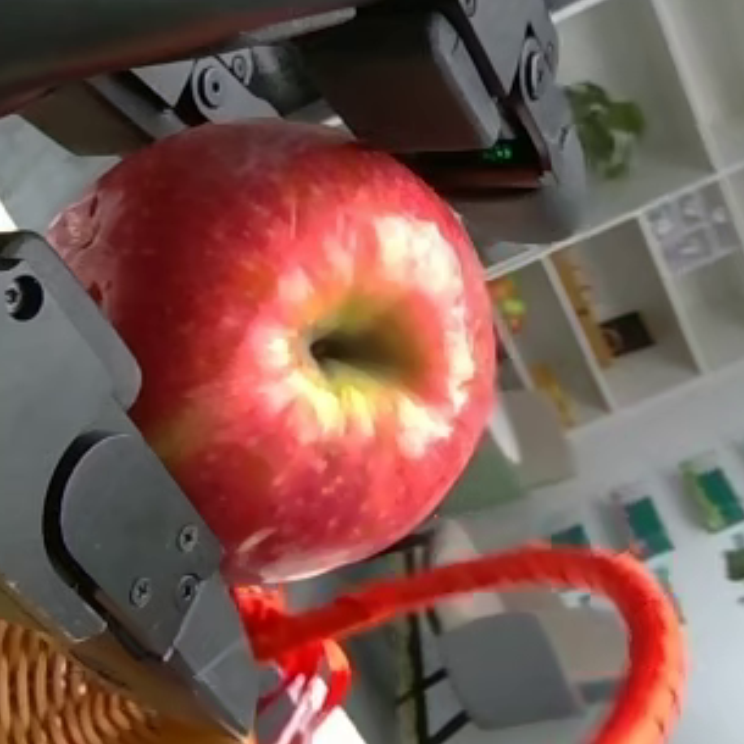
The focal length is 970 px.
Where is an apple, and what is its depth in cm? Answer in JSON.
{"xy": [293, 291], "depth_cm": 12.2}
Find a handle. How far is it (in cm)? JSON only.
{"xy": [376, 606], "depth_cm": 25.3}
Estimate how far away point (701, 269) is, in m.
4.067
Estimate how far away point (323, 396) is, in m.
0.123
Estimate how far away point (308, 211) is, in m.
0.127
